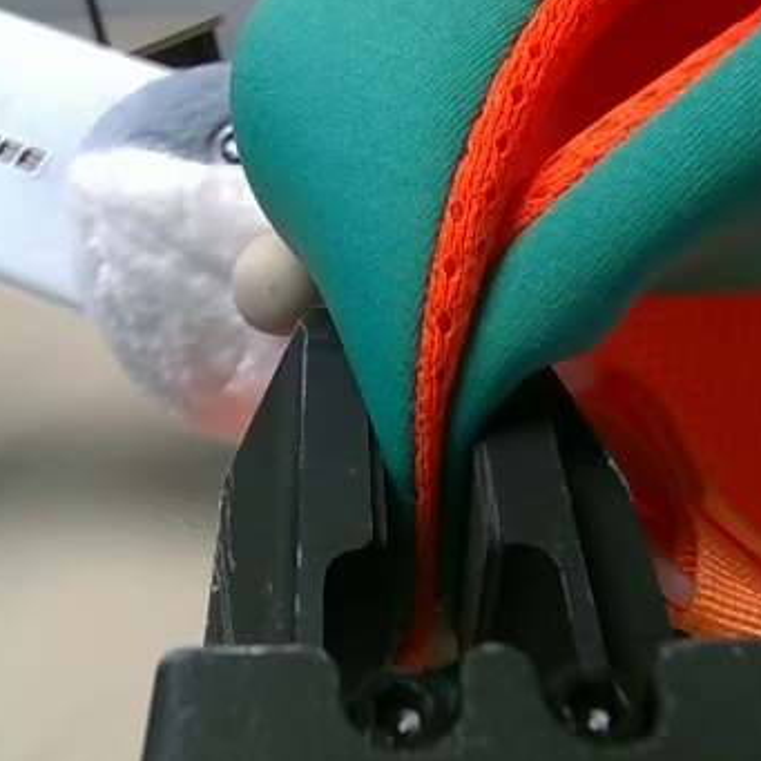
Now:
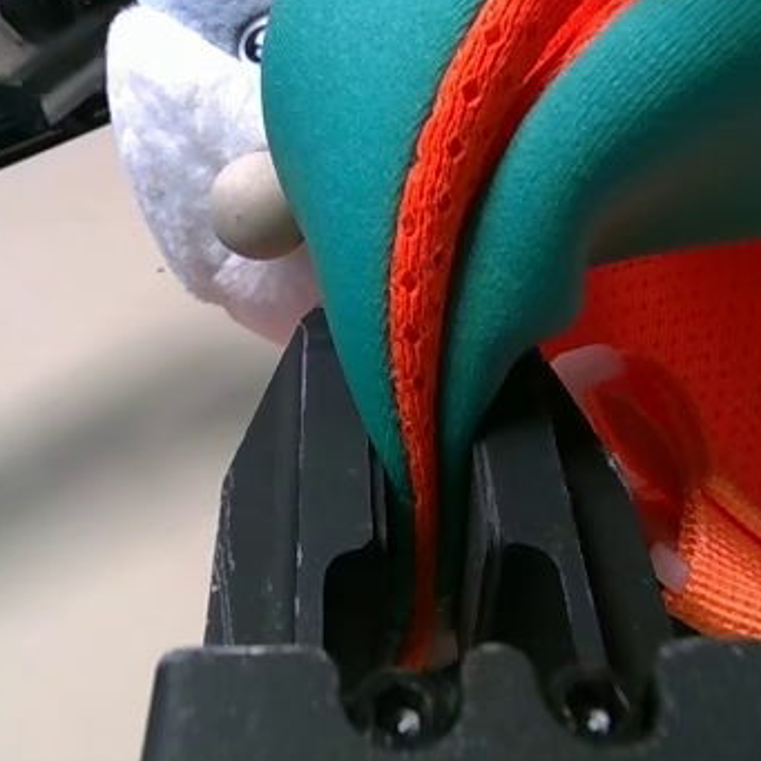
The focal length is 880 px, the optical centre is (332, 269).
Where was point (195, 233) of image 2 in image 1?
moved
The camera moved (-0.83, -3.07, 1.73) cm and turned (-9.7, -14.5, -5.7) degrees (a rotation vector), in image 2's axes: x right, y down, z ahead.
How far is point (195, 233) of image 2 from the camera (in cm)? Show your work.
Match in image 1: it moved, so can't triangulate
Depth by eye ≈ 14.2 cm
